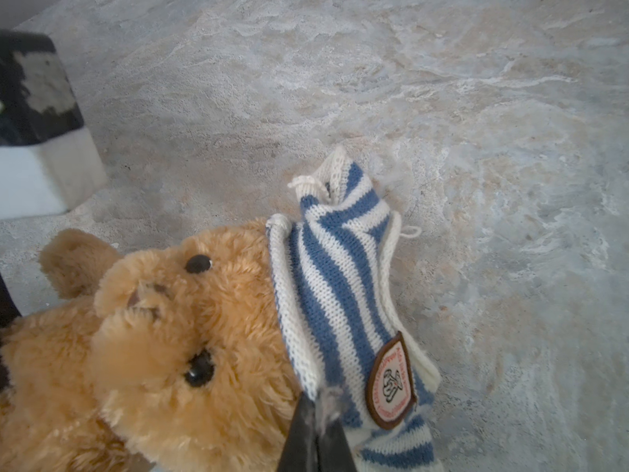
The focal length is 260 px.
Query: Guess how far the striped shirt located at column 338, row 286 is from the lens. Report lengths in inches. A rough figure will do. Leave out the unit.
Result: 4
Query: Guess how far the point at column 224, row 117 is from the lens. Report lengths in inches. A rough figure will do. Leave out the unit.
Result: 12
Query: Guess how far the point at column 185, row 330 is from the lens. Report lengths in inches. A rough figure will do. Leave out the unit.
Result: 4
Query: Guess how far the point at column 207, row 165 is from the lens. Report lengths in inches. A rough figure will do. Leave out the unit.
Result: 11
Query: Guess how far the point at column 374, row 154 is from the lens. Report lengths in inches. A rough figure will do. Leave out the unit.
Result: 10
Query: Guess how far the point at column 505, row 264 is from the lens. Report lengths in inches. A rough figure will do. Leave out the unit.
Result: 8
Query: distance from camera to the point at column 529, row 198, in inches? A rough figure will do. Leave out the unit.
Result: 9
